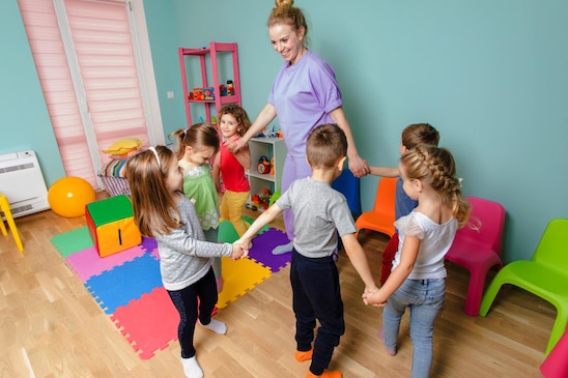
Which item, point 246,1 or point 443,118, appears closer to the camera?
point 443,118

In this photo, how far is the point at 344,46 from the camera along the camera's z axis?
2.40m

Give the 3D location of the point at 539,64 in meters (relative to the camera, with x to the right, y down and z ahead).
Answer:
(1.36, -0.66, 1.73)

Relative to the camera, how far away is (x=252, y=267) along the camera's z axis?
7.39ft

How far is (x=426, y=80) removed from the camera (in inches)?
83.5

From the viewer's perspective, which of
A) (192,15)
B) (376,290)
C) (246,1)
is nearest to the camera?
(376,290)

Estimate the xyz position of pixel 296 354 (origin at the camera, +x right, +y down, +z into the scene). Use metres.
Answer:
(0.06, 0.79, 1.53)

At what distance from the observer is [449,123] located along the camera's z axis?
2.10 m

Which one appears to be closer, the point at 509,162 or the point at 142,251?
the point at 509,162

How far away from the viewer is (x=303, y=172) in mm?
1936

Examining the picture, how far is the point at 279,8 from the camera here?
66.4 inches

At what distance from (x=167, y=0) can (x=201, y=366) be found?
4.16 meters

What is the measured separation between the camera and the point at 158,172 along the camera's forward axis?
116cm

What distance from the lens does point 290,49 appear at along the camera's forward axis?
175 centimetres

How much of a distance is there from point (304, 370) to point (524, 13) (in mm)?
2137

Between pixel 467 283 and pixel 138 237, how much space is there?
8.02ft

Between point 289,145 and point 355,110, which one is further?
point 355,110

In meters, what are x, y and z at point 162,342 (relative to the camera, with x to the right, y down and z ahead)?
(-0.64, 0.80, 1.65)

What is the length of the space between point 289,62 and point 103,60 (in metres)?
3.04

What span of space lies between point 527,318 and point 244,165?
73.6 inches

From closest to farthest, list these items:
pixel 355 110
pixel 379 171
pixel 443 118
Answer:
pixel 379 171, pixel 443 118, pixel 355 110

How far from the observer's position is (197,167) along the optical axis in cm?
162

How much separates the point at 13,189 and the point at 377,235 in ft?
11.4
